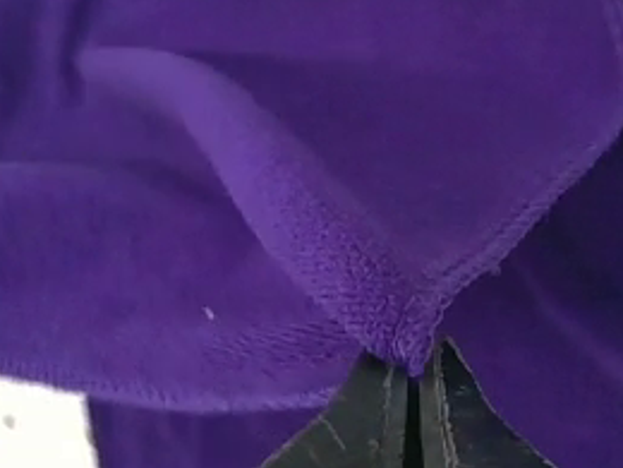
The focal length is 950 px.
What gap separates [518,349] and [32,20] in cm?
24.5

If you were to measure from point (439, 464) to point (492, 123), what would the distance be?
0.173 metres

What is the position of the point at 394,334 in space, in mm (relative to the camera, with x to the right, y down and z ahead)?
(12, 15, 139)

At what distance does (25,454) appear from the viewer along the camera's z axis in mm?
487

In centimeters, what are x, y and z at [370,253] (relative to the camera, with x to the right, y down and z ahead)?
(1.0, 0.3, 15.4)

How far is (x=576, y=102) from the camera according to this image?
242 millimetres

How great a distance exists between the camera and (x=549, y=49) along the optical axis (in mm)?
249

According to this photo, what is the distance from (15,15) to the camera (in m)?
0.402

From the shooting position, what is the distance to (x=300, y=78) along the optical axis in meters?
0.302

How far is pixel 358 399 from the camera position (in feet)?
0.367

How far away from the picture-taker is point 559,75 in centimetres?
24.7

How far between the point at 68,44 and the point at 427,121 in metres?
0.188

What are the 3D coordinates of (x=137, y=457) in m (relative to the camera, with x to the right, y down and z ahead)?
(-0.075, 0.098, 0.424)

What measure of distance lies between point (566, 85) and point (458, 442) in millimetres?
170

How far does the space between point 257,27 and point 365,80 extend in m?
0.054

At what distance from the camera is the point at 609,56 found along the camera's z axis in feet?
0.772

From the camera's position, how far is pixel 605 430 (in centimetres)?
26.5
